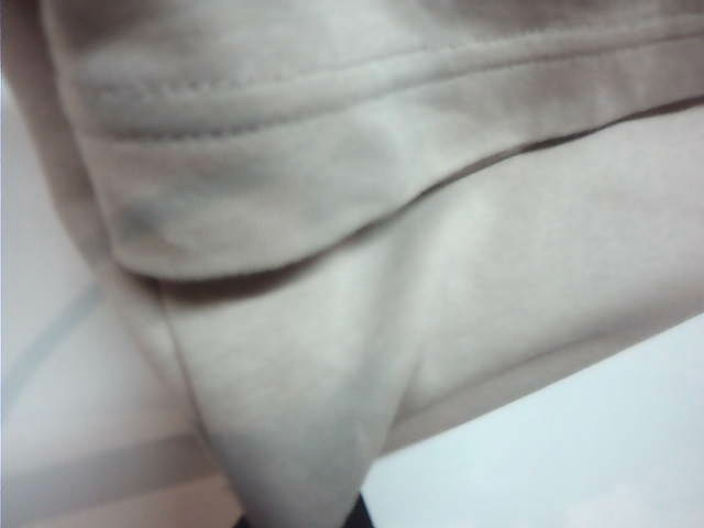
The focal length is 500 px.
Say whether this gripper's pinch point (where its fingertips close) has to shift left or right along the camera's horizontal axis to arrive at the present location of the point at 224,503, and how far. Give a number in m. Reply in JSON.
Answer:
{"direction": "left", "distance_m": 0.021}

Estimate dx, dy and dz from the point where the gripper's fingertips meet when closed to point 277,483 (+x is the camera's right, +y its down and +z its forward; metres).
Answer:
(-0.005, -0.001, -0.011)

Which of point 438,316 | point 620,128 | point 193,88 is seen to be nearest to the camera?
point 193,88

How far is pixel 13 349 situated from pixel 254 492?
0.054m

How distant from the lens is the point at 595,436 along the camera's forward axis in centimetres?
14.6

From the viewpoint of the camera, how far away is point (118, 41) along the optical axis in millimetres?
91

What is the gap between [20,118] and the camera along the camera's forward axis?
0.093 m

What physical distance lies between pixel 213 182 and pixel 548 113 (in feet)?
0.299

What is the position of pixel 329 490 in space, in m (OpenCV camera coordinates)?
(-0.005, 0.037, 0.083)

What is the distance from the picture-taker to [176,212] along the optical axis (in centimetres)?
9.8

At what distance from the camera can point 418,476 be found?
0.127 m

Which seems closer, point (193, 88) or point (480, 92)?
point (193, 88)

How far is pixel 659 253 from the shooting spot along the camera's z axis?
0.476 feet

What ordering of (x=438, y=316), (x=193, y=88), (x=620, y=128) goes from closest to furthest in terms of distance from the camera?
(x=193, y=88), (x=438, y=316), (x=620, y=128)

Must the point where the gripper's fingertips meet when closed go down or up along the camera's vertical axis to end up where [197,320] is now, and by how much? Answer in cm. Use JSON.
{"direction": "up", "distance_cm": 2.7}

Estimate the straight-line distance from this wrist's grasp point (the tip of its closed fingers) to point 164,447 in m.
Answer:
0.034

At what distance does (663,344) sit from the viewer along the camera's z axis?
0.502 ft

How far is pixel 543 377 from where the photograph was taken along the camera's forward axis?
0.138 meters

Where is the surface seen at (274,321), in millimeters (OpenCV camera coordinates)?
(-18, 12, 103)

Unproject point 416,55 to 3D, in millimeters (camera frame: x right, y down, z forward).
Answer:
(13, -49, 118)

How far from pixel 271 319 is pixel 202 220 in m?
0.024

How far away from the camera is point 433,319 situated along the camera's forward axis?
0.117 m

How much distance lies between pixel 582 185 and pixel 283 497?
11.2 centimetres

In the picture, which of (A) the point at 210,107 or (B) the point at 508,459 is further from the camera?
(B) the point at 508,459

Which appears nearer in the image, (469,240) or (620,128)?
(469,240)

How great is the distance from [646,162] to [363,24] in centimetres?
9.3
